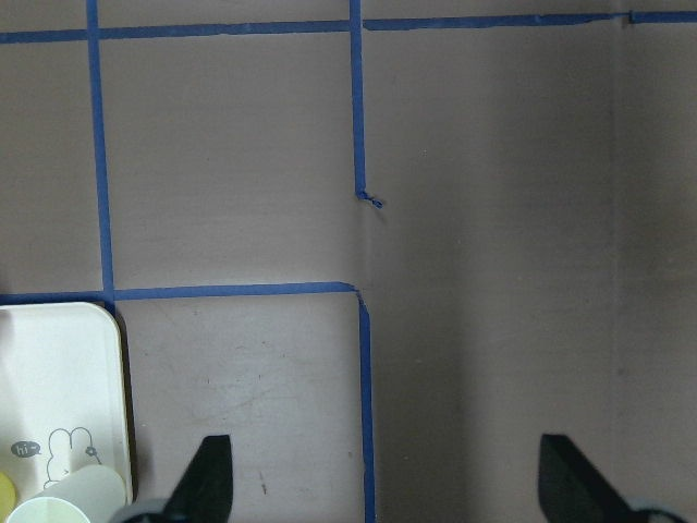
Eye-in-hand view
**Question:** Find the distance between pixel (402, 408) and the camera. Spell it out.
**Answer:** nineteen inches

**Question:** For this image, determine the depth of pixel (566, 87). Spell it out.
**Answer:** eighteen inches

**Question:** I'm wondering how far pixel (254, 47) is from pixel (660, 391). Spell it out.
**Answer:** twenty inches

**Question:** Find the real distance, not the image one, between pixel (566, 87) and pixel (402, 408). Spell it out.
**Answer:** thirteen inches

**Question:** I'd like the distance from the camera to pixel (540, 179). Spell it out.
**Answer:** nineteen inches

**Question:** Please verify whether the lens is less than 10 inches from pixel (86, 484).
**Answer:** no

